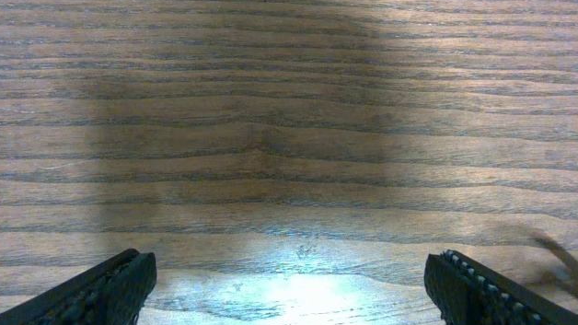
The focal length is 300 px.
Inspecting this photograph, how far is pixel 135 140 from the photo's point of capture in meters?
0.117

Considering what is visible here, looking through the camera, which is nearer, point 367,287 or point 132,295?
point 132,295

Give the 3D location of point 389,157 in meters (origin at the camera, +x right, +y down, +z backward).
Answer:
(0.043, -0.002, -0.127)

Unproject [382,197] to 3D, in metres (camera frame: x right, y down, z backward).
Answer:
(0.040, 0.015, -0.127)

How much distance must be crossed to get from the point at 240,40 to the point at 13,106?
0.088 m

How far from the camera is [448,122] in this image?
0.129m

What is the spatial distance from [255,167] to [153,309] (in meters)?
0.070

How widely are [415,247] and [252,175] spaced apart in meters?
0.077

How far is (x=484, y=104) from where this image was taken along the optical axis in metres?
0.130

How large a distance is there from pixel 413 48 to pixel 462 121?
0.127 ft

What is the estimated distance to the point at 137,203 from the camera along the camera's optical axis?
0.118 metres

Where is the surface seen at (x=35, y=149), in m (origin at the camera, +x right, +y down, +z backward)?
(-0.096, -0.005, -0.113)

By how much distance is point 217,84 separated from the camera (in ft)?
0.391

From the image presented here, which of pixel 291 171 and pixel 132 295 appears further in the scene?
pixel 291 171

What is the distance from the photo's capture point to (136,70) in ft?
0.380

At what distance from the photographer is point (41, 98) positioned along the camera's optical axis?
11.3 cm

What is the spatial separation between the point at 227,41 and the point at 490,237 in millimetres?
142

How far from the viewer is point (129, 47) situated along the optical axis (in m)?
0.115

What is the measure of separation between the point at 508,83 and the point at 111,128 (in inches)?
6.65

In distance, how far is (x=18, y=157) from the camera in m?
0.113
